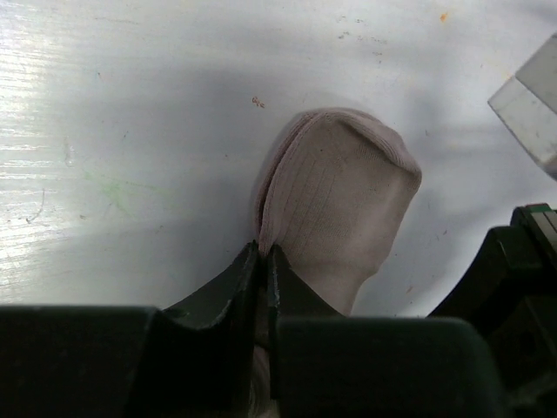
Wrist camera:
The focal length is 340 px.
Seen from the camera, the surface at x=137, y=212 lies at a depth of 0.13 m.
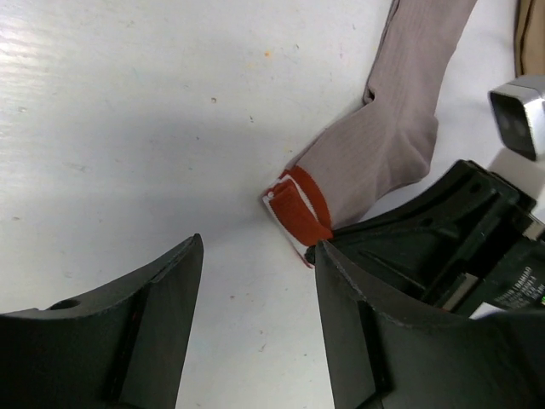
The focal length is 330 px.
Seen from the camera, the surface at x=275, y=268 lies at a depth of 0.24 m.
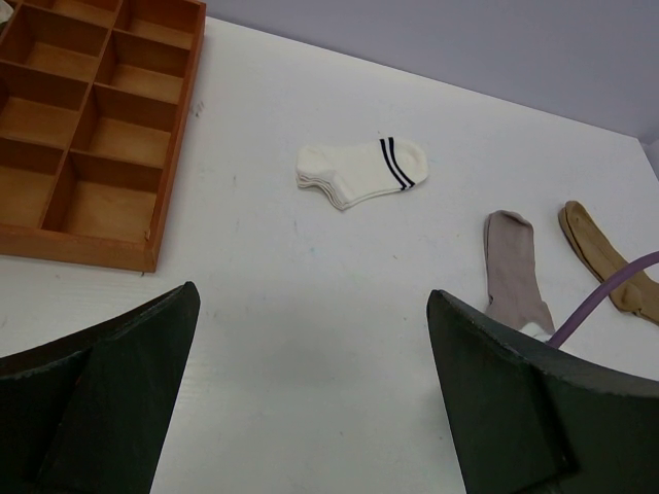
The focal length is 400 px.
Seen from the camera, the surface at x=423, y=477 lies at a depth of 0.39 m.
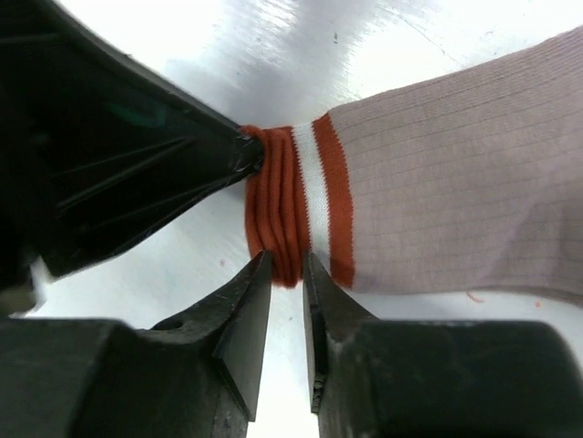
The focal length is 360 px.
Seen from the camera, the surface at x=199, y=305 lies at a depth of 0.09 m.
